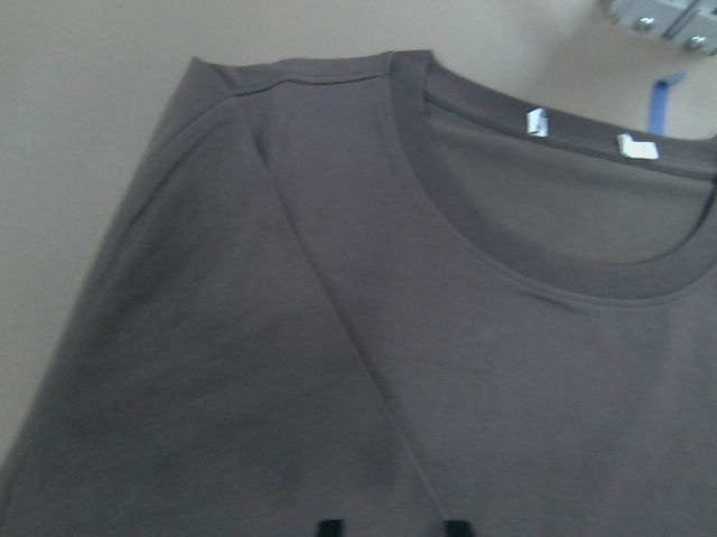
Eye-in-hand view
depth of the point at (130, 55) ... 25 cm
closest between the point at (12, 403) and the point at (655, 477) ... The point at (12, 403)
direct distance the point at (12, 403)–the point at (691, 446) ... 28 cm
